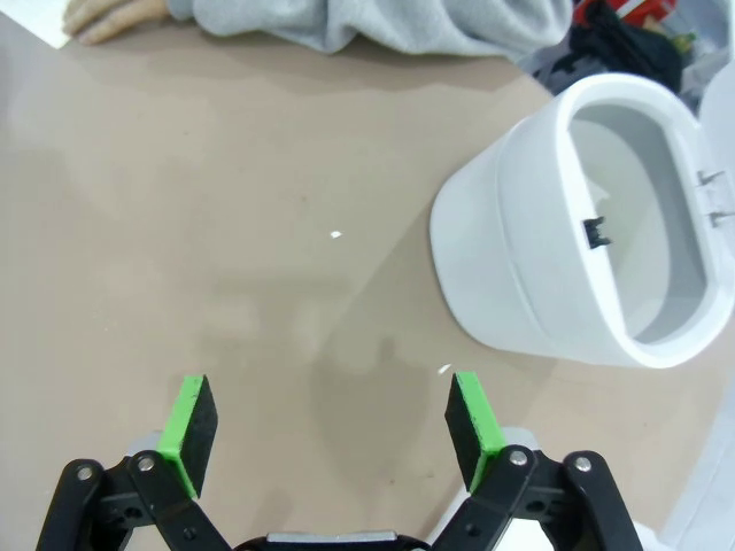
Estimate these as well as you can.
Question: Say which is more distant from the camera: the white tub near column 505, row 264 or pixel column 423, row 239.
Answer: pixel column 423, row 239

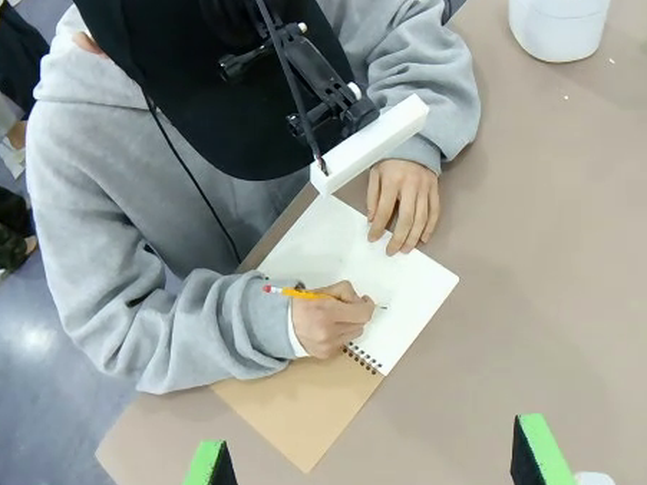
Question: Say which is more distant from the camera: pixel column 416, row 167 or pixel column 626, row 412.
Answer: pixel column 416, row 167

